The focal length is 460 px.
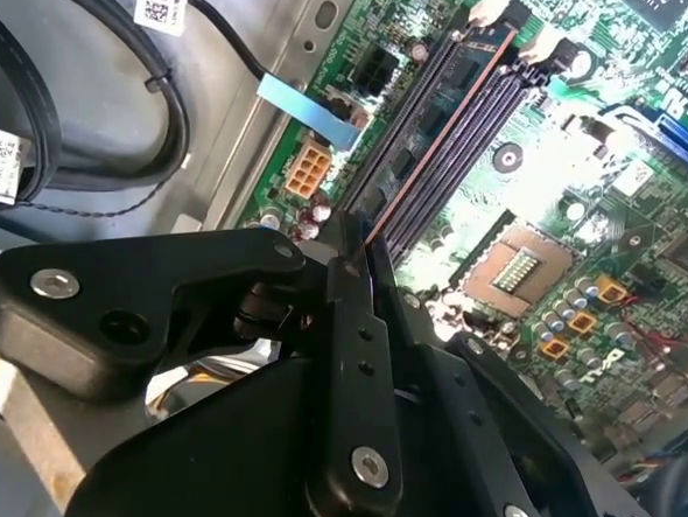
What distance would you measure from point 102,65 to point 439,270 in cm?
15.5

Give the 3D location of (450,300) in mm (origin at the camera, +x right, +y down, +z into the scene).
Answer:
(48, 19, 210)

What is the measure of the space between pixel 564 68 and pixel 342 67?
0.07 metres

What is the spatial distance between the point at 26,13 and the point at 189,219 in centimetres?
8.9

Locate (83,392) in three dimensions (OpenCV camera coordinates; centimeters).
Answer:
(-3.7, 1.9, 6.5)

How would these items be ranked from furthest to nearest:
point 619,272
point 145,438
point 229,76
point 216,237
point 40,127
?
1. point 619,272
2. point 229,76
3. point 40,127
4. point 216,237
5. point 145,438

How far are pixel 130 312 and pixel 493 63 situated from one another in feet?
0.43

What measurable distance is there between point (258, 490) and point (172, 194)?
0.15m

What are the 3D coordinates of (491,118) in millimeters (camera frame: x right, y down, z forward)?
(52, -50, 164)

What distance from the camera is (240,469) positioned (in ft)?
0.20

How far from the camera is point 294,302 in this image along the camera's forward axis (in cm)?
10.8

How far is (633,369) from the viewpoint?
0.799 feet

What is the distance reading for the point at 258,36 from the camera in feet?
0.53

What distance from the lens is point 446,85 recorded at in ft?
0.52

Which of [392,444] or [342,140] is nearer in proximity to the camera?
[392,444]

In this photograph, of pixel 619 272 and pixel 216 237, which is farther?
pixel 619 272

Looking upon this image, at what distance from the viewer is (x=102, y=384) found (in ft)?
0.21

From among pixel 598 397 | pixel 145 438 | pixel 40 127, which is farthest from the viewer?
pixel 598 397

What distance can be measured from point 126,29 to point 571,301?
8.34 inches

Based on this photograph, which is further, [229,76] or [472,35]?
[229,76]

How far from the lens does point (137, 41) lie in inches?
5.98

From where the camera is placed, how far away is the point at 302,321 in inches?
4.30

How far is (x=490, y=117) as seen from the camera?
16.4 cm
